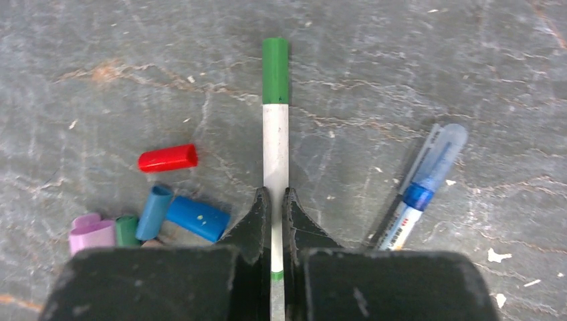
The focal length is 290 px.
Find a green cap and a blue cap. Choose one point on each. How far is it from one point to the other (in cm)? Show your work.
Green cap: pixel (274, 46), depth: about 13.4 cm
Blue cap: pixel (194, 215), depth: about 15.3 cm
Gap in the image plane: about 9.3 cm
Depth gap = 15.3 - 13.4 = 1.9 cm
Straight-line distance = sqrt(gap in the image plane^2 + depth gap^2) = sqrt(9.3^2 + 1.9^2) = 9.5 cm
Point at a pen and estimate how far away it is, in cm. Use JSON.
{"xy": [445, 140], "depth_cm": 13.7}
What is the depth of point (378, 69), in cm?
13.9
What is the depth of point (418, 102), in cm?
14.0
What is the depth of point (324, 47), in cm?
14.1
